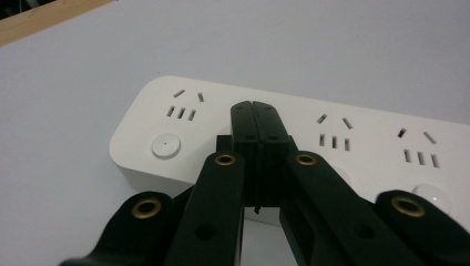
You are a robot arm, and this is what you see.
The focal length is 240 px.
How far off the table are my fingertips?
The drop is 4.3 centimeters.
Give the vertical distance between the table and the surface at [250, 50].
It's 0.0 centimeters up.
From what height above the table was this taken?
The camera is at 13.6 centimeters.
